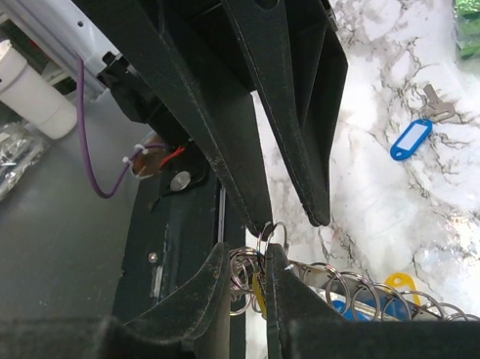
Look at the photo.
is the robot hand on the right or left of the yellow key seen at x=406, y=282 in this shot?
Left
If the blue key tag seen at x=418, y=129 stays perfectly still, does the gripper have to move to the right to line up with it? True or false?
True
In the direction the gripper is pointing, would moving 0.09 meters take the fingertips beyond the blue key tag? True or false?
False
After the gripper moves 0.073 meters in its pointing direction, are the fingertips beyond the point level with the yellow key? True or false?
True
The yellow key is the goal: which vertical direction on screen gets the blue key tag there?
Down
